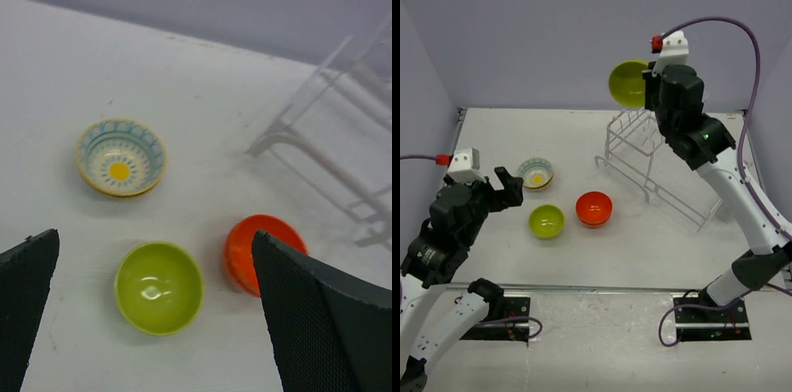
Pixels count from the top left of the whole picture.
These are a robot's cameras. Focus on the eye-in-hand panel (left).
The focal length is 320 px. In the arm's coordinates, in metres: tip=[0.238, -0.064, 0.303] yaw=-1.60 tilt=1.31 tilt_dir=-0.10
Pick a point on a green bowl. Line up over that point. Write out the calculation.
Green bowl: at (158, 287)
Spot straight below the gripper: (102, 318)
Gap right in the image ≈ 0.067 m
Gap up in the image ≈ 0.038 m
Image right, in the arm's axes = (cos(yaw), sin(yaw)) = (cos(-1.60), sin(-1.60)) = (-0.029, -1.000)
Image up, in the arm's axes = (-sin(yaw), cos(yaw)) = (1.000, -0.029)
Move = gap right × image right + gap up × image up = 0.067 × (-0.029, -1.000) + 0.038 × (1.000, -0.029) = (0.036, -0.068) m
New position = tip + move = (0.238, -0.064) + (0.036, -0.068) = (0.274, -0.132) m
Distance to move = √(0.036² + (-0.068)²) = 0.077 m
Already lined up (within 0.02 m)? 0.077 ≥ 0.02, so no
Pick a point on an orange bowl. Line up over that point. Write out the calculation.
Orange bowl: at (242, 254)
Spot straight below the gripper: (102, 318)
Gap right in the image ≈ 0.191 m
Gap up in the image ≈ 0.091 m
Image right, in the arm's axes = (cos(yaw), sin(yaw)) = (cos(-1.60), sin(-1.60)) = (-0.029, -1.000)
Image up, in the arm's axes = (-sin(yaw), cos(yaw)) = (1.000, -0.029)
Move = gap right × image right + gap up × image up = 0.191 × (-0.029, -1.000) + 0.091 × (1.000, -0.029) = (0.085, -0.194) m
New position = tip + move = (0.238, -0.064) + (0.085, -0.194) = (0.323, -0.258) m
Distance to move = √(0.085² + (-0.194)²) = 0.212 m
Already lined up (within 0.02 m)? 0.212 ≥ 0.02, so no
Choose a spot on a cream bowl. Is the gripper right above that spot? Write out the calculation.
Cream bowl: at (121, 158)
Spot straight below the gripper: (102, 318)
Gap right in the image ≈ 0.005 m
Gap up in the image ≈ 0.224 m
Image right, in the arm's axes = (cos(yaw), sin(yaw)) = (cos(-1.60), sin(-1.60)) = (-0.029, -1.000)
Image up, in the arm's axes = (-sin(yaw), cos(yaw)) = (1.000, -0.029)
Move = gap right × image right + gap up × image up = 0.005 × (-0.029, -1.000) + 0.224 × (1.000, -0.029) = (0.224, -0.011) m
New position = tip + move = (0.238, -0.064) + (0.224, -0.011) = (0.462, -0.075) m
Distance to move = √(0.224² + (-0.011)²) = 0.224 m
Lined up (within 0.02 m)? 0.224 ≥ 0.02, so no
